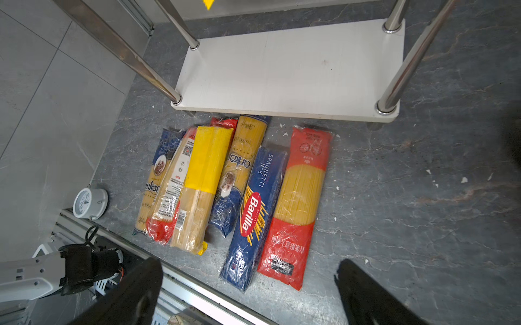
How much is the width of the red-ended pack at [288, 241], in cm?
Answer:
7.6
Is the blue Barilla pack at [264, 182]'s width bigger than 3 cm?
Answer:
yes
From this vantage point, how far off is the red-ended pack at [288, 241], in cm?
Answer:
34.1
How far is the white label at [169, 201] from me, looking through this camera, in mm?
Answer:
437
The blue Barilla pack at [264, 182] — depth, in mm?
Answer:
372
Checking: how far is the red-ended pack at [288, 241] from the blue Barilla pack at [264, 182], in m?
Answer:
0.114
